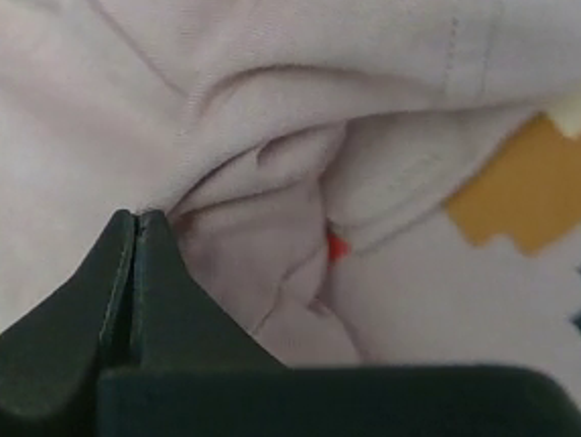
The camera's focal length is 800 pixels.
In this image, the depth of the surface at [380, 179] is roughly 166 mm.
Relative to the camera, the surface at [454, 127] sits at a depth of 161 mm.
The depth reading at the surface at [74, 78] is 179 mm.
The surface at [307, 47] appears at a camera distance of 139 mm.
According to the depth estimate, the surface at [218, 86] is 148 mm from the camera.
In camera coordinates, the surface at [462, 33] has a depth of 136 mm.
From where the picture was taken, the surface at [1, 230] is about 191 mm away.
